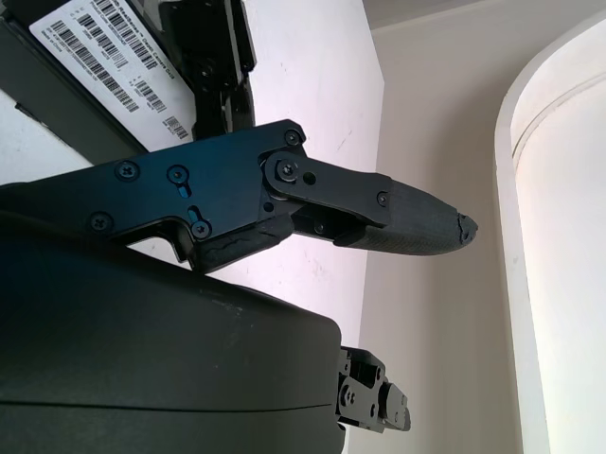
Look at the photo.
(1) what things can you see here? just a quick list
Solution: black gripper parts, barcode label, white surface, curved white rim
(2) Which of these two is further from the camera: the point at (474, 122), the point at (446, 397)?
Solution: the point at (474, 122)
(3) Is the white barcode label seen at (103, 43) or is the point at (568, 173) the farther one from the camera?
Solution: the point at (568, 173)
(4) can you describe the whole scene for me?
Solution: a black mechanical gripper with screwed-together, jointed fingers fills the left and middle of the view. a white sticker with barcodes is on a dark part at the top left. behind it are a white surface, a beige-grey area and a curved white rim on the right.
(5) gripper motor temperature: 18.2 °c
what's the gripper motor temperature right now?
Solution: 18.2 °c
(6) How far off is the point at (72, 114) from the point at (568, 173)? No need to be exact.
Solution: 78 cm
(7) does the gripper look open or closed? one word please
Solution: open
